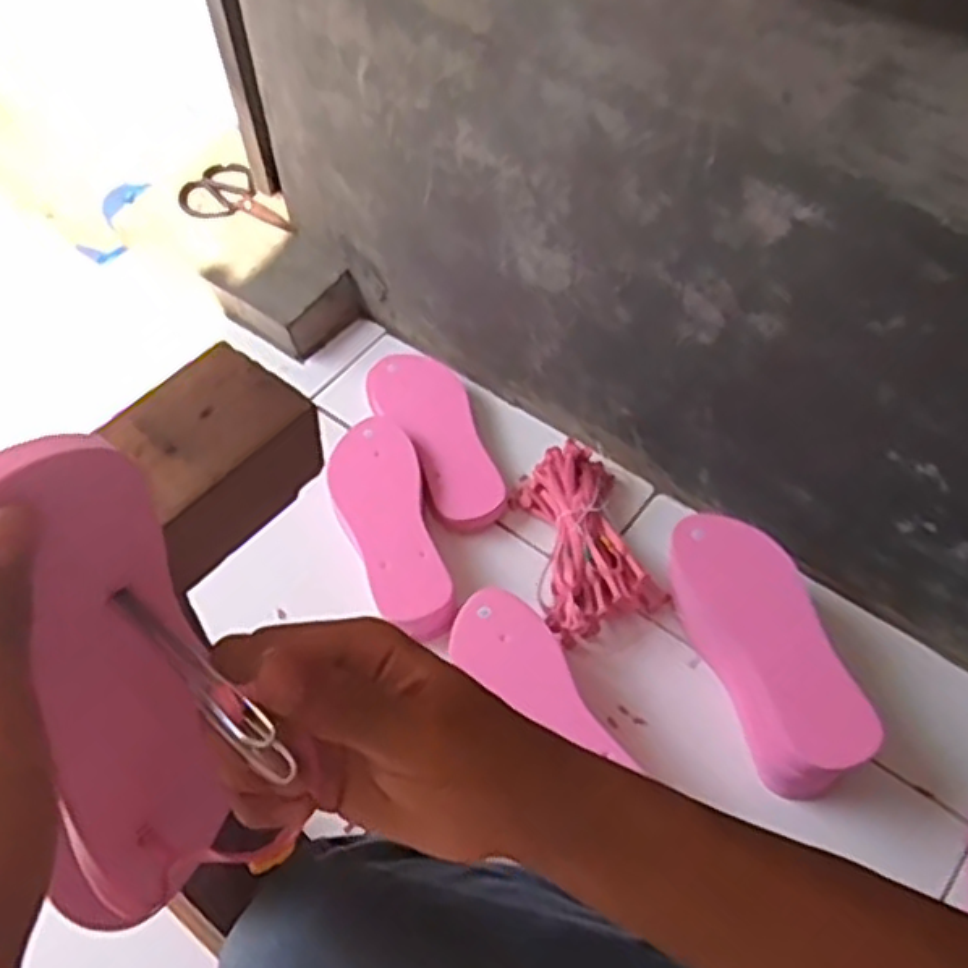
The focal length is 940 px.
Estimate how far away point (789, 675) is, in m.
0.793
